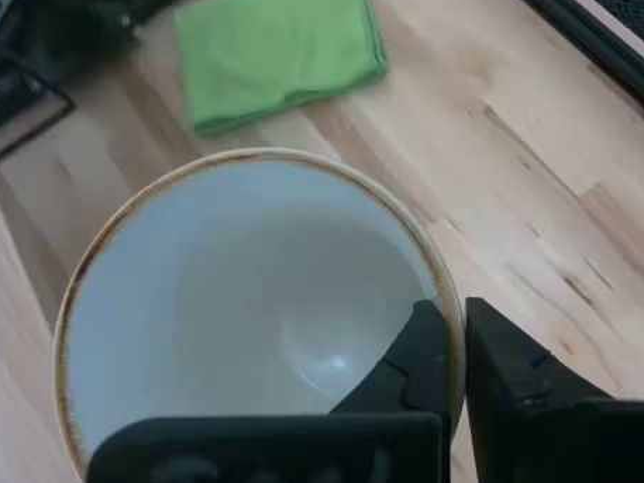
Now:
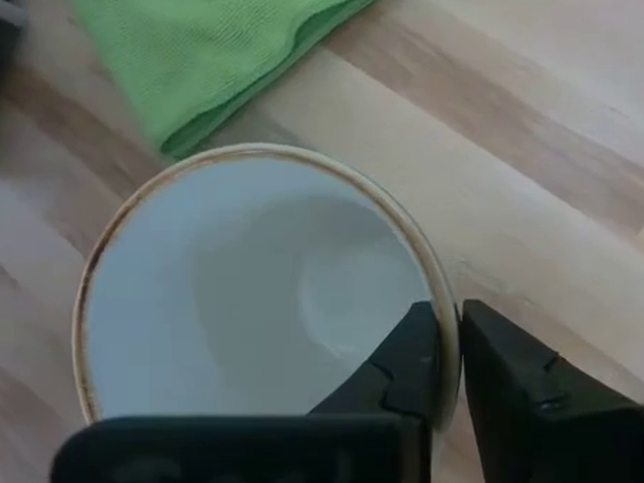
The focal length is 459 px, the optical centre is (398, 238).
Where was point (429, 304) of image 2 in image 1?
on the gripper
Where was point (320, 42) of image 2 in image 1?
[299, 105]
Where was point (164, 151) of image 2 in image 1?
[195, 129]
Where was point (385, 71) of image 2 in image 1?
[324, 128]
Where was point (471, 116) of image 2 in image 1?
[356, 162]
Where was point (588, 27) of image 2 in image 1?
[421, 139]
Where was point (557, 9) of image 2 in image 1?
[411, 127]
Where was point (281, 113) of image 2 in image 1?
[265, 131]
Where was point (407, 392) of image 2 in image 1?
on the gripper
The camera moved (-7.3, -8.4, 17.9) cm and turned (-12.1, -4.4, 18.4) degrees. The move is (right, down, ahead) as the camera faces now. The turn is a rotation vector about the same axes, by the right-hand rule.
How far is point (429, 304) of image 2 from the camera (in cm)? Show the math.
Match in image 1: it moves with the camera, so can't triangulate
Depth ≈ 10.2 cm
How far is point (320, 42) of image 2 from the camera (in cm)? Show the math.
Match in image 1: (299, 105)
Lens distortion: small
Without the rotation = (299, 105) rotated by (12.1, 4.4, -18.4) degrees = (273, 33)
Disparity in x = 273 - 320 = -47 px
Pixels from centre = 273 - 398 = -125 px
Depth = (focal length · move right - pixels from centre · move ahead) / disparity = (459 · (-7.3) - (-125) · 17.9) / (-47) = (-3350.7 - (-2237.5)) / (-47) = -1113.2 / (-47) = 23.7 cm
